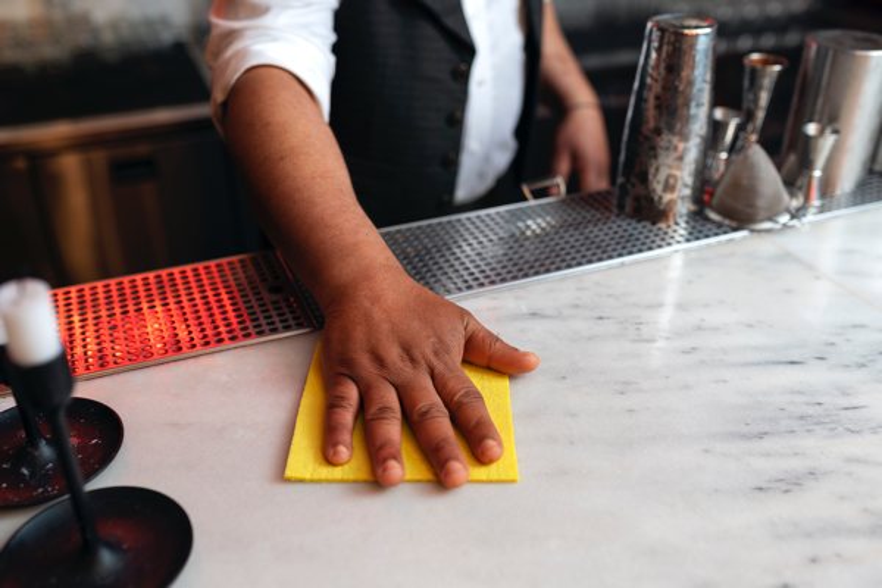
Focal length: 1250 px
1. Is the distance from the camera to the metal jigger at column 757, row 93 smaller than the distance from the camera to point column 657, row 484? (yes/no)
No
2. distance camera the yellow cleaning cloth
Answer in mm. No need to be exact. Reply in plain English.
It's roughly 828 mm from the lens.
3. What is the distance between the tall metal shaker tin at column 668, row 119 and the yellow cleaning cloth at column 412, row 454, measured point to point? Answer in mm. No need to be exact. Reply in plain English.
Looks like 404 mm.
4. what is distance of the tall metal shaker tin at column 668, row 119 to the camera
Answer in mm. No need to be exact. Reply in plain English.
Its depth is about 1059 mm.
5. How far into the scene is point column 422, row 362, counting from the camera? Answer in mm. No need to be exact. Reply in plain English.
878 mm or so.
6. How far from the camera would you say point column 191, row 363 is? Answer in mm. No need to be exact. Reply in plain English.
It's 906 mm away.
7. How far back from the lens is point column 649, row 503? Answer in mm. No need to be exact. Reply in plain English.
795 mm or so.
